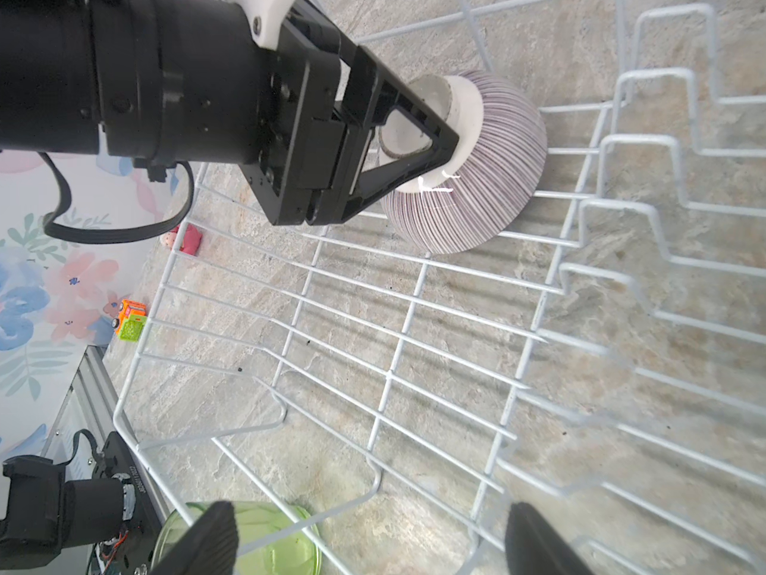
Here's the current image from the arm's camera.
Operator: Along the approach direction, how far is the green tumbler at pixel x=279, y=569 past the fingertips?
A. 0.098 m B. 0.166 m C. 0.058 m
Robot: A
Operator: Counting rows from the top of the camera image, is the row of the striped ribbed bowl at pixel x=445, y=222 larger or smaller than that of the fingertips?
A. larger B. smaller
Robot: B
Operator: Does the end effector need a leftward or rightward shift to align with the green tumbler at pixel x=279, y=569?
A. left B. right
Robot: A
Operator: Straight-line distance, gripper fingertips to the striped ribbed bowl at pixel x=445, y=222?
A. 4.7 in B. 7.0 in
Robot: B
